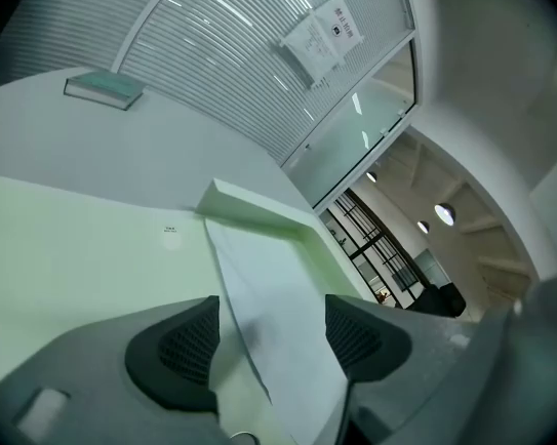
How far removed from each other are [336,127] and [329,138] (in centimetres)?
12.0

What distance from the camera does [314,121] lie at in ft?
3.093

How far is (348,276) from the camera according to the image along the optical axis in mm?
225

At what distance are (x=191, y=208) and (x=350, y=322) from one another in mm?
206

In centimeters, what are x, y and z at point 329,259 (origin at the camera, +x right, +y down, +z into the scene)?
(8.6, 6.3, 24.9)

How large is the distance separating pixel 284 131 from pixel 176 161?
861 mm

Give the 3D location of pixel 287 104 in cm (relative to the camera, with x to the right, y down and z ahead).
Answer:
(5.3, -69.1, 76.9)

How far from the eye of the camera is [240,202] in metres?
0.176

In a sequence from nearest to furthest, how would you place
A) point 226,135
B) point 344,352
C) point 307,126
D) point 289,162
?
point 344,352 < point 226,135 < point 307,126 < point 289,162

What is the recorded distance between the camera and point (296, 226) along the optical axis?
0.260 m

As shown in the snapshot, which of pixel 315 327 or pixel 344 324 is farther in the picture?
pixel 315 327

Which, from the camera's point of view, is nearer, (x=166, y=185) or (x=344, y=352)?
(x=344, y=352)

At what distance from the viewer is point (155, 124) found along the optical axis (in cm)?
26.4

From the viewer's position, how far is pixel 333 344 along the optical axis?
0.077 m

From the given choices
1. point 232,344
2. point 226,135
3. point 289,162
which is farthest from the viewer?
point 289,162

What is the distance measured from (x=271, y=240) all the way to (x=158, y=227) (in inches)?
6.75

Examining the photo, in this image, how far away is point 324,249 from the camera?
25.8 cm

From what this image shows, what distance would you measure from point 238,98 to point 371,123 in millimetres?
1400

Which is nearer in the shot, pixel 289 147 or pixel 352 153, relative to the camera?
pixel 289 147

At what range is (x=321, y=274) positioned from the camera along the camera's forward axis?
0.847ft

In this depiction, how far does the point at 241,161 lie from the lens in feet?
1.499

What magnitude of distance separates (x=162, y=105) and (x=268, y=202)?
53.9 centimetres

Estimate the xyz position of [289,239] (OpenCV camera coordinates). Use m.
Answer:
(0.022, 0.033, 0.295)
